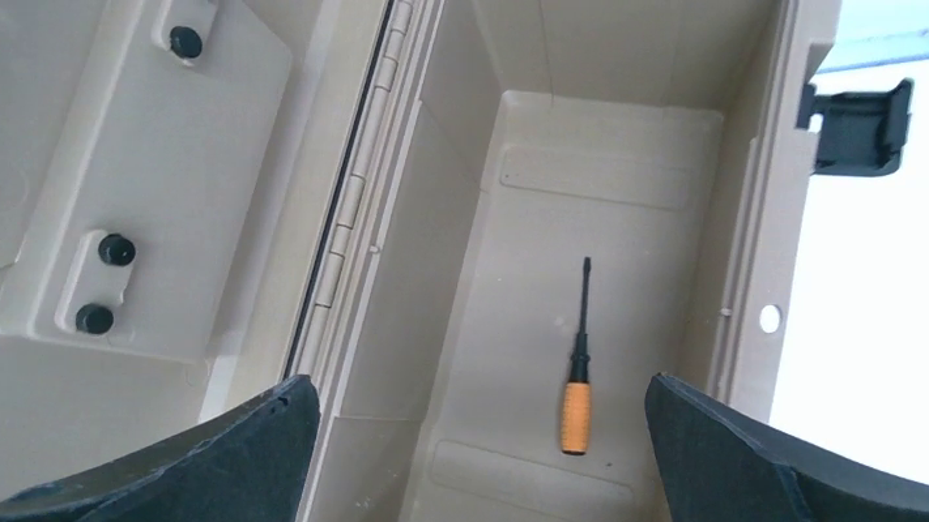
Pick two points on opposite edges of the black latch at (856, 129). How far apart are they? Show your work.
Physical size ≈ 5.0 cm
Edges: (856, 92), (856, 176)
Size in pixels = 176 - 92 = 84 px
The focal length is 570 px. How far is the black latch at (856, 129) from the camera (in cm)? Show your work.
Distance = focal length × physical size / size in pixels = 570 × 5.0 / 84 = 33.9 cm
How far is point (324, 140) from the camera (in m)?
0.327
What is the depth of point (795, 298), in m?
0.440
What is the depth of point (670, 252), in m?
0.459
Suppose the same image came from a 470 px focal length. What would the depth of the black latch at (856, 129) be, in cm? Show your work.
Distance = focal length × physical size / size in pixels = 470 × 5.0 / 84 = 28.0 cm
